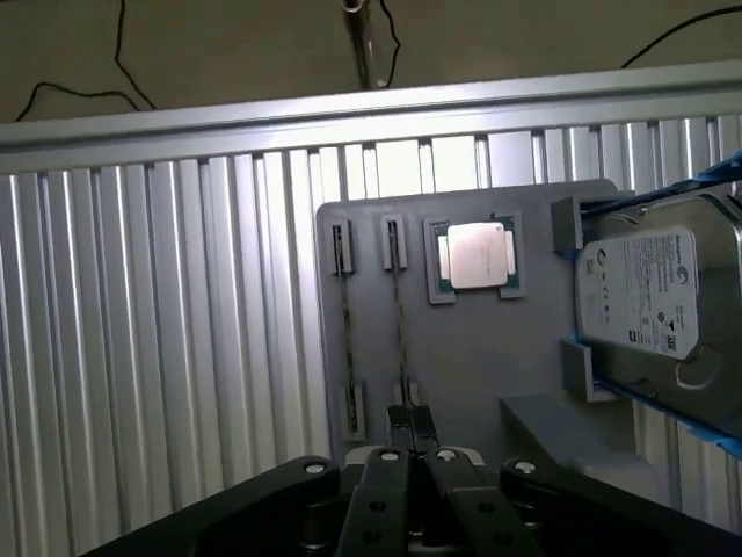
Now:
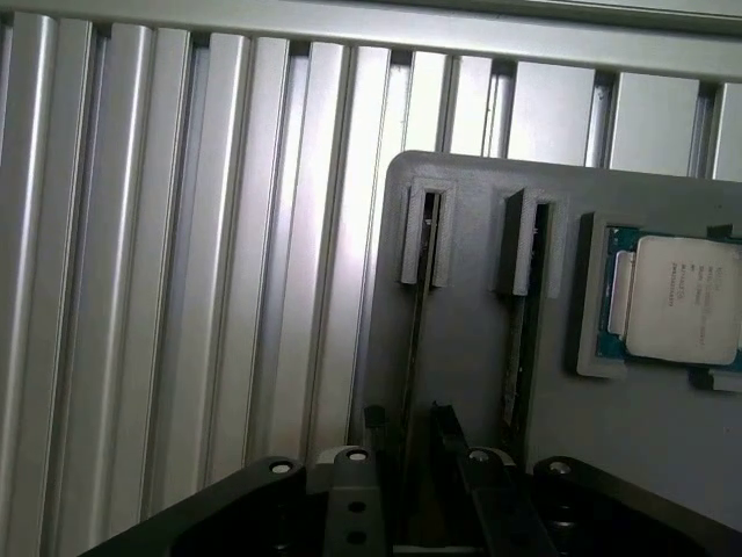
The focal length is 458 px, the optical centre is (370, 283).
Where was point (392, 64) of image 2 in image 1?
[309, 157]
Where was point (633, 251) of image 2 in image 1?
[446, 234]
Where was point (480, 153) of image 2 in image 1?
[365, 196]
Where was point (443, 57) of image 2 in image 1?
[335, 148]
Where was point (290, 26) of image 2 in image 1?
[250, 147]
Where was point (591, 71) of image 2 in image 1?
[415, 141]
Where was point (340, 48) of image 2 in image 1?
[279, 154]
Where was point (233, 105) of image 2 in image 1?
[227, 195]
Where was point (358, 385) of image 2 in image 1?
[324, 334]
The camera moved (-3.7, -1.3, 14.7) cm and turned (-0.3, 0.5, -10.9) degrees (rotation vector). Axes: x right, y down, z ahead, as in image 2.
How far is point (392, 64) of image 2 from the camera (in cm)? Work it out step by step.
Match in image 1: (309, 157)
Lens distortion: small
With the camera's turn undone = (309, 157) rotated by (0.3, -0.5, 10.9) degrees = (330, 145)
Shift in y = 145 - 64 = 81 px
Pixels from centre = 145 - 283 = -138 px
Depth = (focal length × move down - pixels from centre × move ahead) / shift = (458 × (-1.3) - (-138) × 14.7) / 81 = (-595.4 - (-2028.6)) / 81 = 1433.2 / 81 = 17.7 cm
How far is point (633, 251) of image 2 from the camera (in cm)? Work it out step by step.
Match in image 1: (446, 234)
Lens distortion: small
With the camera's turn undone = (446, 234) rotated by (0.3, -0.5, 10.9) degrees = (450, 247)
Shift in x = 450 - 633 = -183 px
Pixels from centre = 450 - 370 = 80 px
Depth = (focal length × move right - pixels from centre × move ahead) / shift = (458 × (-3.7) - 80 × 14.7) / (-183) = (-1694.6 - 1176) / (-183) = -2870.6 / (-183) = 15.7 cm
